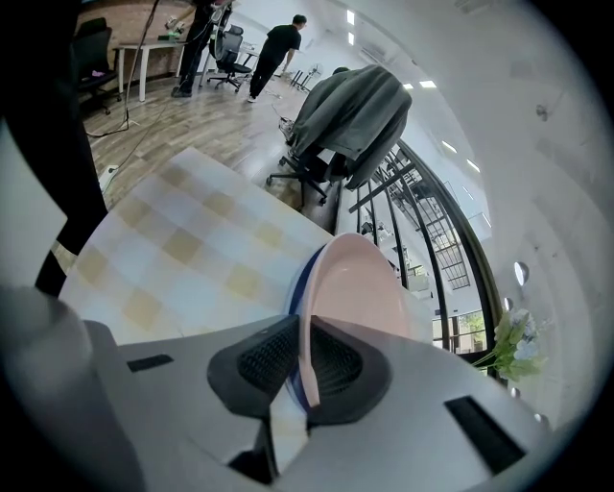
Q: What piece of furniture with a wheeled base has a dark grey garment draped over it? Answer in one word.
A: Chair
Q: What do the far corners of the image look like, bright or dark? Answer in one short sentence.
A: The far corners of the image are dark.
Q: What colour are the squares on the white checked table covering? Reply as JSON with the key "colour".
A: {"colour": "yellow"}
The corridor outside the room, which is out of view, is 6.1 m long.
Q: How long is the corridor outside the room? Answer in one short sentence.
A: The corridor outside the room is 6.1 m long.
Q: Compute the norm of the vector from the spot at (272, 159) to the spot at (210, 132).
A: 76.1 cm
